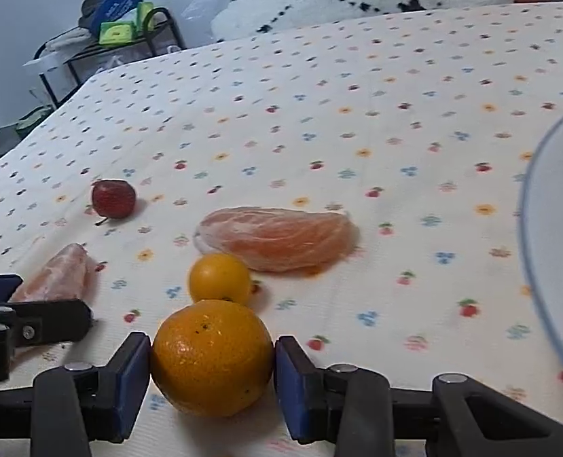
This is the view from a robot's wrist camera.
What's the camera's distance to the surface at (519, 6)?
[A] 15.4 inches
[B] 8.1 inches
[A]
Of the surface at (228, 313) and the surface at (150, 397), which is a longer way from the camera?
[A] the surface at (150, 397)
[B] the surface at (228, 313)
[A]
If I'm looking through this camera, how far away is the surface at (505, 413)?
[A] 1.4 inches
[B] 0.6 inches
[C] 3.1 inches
[C]
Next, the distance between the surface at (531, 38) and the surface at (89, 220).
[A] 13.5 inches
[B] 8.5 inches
[A]
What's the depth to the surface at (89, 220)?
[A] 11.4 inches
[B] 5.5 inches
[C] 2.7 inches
[A]
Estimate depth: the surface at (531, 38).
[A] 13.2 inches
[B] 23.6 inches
[A]
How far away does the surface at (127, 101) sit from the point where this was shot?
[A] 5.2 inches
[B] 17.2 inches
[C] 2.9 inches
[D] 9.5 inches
[B]
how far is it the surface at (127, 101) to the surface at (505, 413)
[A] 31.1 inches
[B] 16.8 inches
[B]
